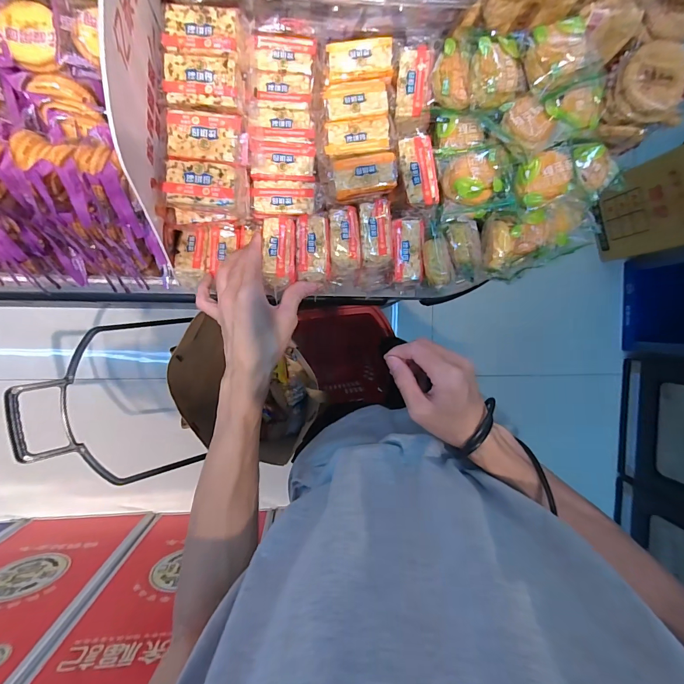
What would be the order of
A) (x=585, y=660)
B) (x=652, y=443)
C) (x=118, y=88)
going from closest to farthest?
(x=585, y=660) < (x=118, y=88) < (x=652, y=443)

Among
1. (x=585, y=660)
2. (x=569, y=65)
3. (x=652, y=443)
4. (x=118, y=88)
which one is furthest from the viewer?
(x=652, y=443)

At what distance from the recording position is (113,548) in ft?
3.65

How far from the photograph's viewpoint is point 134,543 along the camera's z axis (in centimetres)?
108.0

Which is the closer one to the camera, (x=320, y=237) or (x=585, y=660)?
(x=585, y=660)

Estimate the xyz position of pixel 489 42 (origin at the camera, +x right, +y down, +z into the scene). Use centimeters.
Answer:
(14.5, -29.6, 36.4)

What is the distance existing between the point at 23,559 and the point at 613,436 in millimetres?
2115

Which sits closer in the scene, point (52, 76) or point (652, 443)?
point (52, 76)

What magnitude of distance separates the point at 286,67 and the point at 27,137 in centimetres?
26.0

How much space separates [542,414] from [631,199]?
1.02 m

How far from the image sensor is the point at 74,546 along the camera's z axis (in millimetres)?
1128

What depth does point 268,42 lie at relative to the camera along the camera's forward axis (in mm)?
393

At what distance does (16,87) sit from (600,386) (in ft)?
6.27

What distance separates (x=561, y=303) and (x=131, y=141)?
1765mm

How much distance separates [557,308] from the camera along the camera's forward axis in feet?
5.44

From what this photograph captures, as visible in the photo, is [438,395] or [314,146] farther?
[314,146]

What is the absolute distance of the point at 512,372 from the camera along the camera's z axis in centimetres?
191.6

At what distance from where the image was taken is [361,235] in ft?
1.38

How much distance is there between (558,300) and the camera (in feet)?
5.40

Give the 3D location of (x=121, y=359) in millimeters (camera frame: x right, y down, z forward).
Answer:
(-784, 63, 1312)

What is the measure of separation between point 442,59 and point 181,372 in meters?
0.55

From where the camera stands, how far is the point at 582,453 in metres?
1.67

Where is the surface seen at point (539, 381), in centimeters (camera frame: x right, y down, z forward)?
(97.4, 19.7, 181.8)
